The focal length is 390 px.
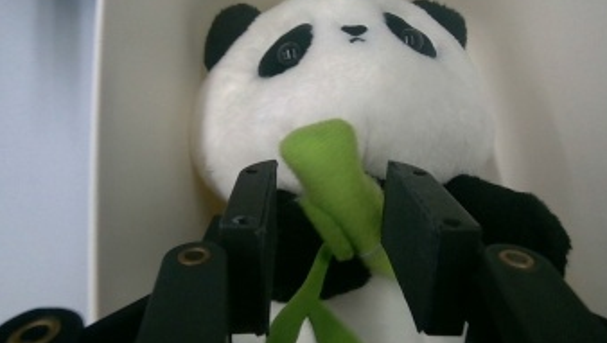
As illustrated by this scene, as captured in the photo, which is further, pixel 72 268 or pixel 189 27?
pixel 72 268

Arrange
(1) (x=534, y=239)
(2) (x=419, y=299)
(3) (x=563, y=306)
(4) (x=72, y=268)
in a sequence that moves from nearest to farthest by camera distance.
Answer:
(3) (x=563, y=306), (2) (x=419, y=299), (1) (x=534, y=239), (4) (x=72, y=268)

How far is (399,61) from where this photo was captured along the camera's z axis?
0.150 metres

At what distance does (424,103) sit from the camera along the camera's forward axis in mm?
146

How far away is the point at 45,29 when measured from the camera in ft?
0.979

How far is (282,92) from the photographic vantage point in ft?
0.471

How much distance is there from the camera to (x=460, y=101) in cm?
15.9

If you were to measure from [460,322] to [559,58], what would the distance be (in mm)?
158

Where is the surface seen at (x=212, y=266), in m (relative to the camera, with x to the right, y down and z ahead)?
(-0.015, 0.016, 0.066)

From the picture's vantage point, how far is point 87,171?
0.264m

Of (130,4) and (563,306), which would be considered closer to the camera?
(563,306)

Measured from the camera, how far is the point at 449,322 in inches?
3.04

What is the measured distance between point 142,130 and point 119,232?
0.038 metres

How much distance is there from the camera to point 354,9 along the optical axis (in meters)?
0.160

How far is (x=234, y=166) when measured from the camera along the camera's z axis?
0.147m

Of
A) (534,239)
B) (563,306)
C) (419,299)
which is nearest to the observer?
(563,306)

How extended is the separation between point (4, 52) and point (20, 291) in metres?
0.185

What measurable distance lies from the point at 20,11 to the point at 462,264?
0.376 metres

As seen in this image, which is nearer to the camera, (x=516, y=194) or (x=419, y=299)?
(x=419, y=299)

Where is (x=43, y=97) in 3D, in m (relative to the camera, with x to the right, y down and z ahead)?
(-0.197, -0.056, 0.287)

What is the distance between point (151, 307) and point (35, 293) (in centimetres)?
26.4

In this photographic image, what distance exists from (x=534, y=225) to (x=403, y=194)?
6.4cm

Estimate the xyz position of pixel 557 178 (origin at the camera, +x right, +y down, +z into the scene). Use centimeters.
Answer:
(12.5, 0.3, 19.5)
